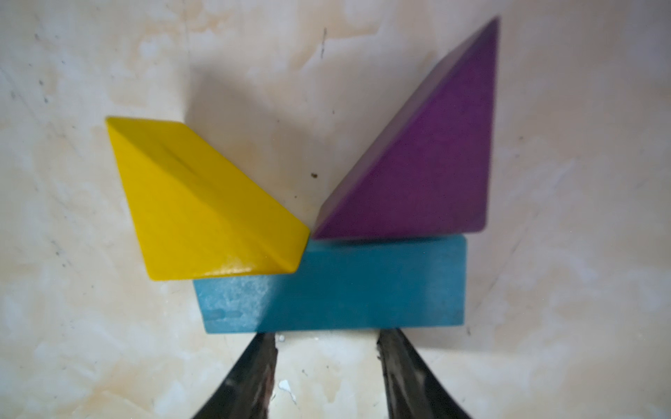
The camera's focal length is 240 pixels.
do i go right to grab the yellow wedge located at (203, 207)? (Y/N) N.
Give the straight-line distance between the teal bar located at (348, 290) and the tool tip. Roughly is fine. 3 cm.
